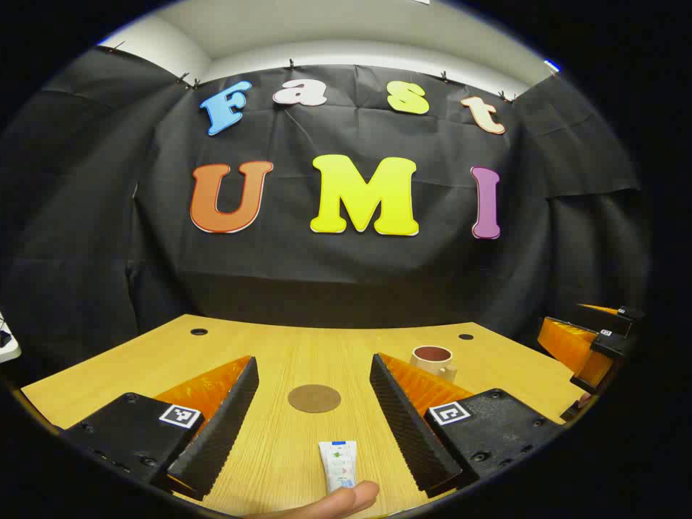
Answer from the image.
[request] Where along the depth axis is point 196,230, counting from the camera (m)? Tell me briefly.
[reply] The camera is separated from point 196,230 by 0.625 m.
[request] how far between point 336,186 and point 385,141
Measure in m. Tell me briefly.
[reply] Between point 336,186 and point 385,141, the distance is 0.275 m.
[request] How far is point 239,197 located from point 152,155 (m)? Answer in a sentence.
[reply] Point 152,155 lies at a distance from point 239,197 of about 0.445 m.
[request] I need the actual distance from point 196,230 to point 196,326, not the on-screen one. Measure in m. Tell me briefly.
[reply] The estimated distance from point 196,326 to point 196,230 is 0.349 m.
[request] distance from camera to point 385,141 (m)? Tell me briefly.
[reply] Point 385,141 lies at roughly 0.714 m from the camera.
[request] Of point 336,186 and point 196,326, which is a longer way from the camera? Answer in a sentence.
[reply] In terms of distance to the camera, between point 336,186 and point 196,326 the larger belongs to point 336,186.
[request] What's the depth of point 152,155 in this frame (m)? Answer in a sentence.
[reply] From the viewpoint of this photo, point 152,155 is 0.545 m away.
